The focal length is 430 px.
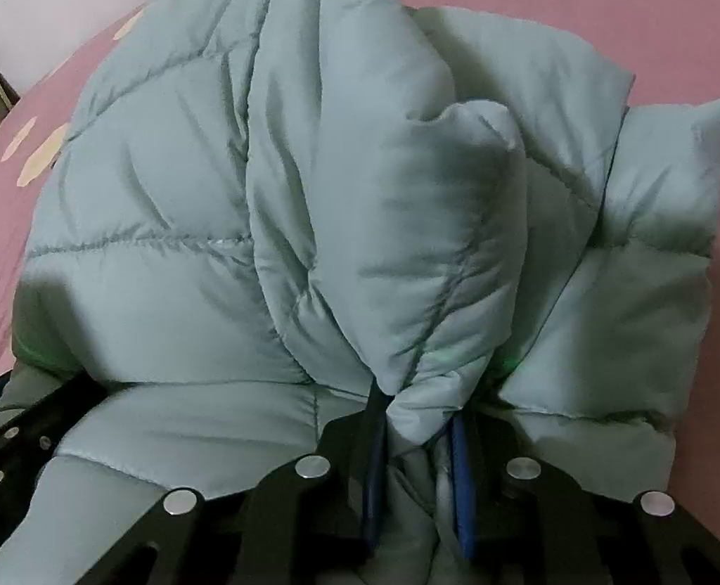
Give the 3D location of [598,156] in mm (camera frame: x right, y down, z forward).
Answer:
(57, -34, 91)

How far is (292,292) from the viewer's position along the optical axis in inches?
4.36

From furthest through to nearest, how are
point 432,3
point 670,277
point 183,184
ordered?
point 432,3
point 183,184
point 670,277

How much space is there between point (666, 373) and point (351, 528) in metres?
0.084

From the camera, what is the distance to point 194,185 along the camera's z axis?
115 mm

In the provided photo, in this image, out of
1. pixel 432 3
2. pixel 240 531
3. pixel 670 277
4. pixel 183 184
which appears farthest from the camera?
pixel 432 3

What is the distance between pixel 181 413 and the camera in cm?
11.7

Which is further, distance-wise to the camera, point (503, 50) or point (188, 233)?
point (188, 233)

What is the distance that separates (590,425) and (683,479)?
0.132 ft

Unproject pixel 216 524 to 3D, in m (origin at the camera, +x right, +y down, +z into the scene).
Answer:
(-0.028, 0.042, 0.069)

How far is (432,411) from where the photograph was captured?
0.093 metres

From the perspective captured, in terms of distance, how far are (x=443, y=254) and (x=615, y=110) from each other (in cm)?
6.4

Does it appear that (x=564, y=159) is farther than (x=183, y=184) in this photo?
No

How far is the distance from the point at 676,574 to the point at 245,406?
0.108 meters

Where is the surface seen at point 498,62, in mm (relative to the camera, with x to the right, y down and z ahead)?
(32, -57, 92)

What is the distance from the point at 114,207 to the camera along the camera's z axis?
123 mm

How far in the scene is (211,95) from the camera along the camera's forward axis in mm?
110

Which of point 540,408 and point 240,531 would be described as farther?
point 540,408

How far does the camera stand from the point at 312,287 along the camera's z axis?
4.35 inches

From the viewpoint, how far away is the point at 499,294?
84mm

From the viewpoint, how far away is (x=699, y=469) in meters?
0.088

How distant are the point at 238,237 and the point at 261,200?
0.047ft

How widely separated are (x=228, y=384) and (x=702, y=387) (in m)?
0.142
